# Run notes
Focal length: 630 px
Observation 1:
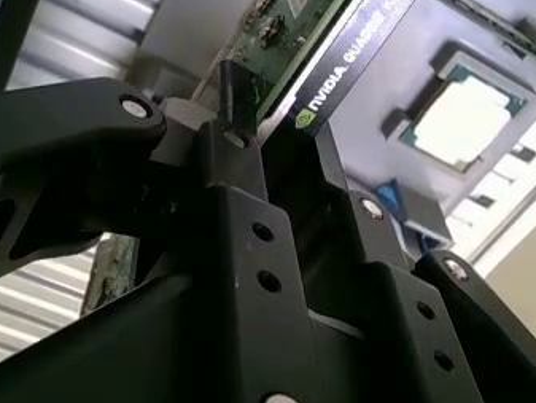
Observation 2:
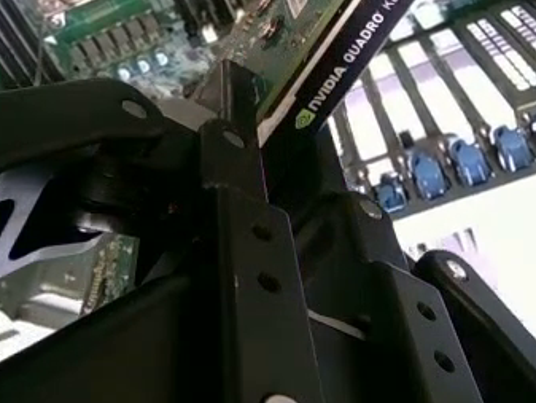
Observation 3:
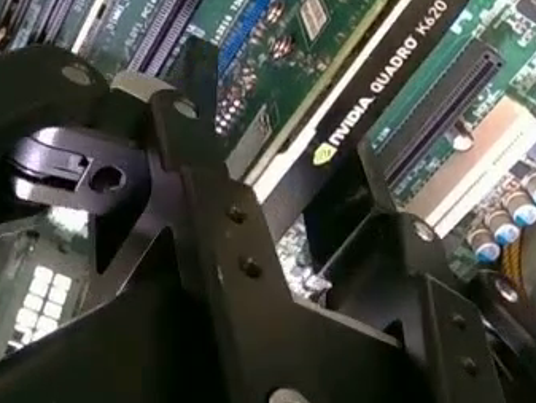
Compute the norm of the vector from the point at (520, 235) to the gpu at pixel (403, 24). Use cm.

13.7 cm.

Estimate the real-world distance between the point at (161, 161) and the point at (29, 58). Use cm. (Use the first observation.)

26.1 cm.

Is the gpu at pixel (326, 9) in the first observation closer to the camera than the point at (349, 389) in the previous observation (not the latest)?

No.

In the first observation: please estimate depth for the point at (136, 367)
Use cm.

7.1 cm.

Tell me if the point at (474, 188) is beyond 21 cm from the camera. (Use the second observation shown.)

Yes.

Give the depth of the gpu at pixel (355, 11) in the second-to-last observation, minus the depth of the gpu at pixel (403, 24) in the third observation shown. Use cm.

2.2 cm.

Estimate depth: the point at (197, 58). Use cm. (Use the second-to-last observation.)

38.5 cm.

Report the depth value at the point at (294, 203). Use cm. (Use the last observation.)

12.3 cm.

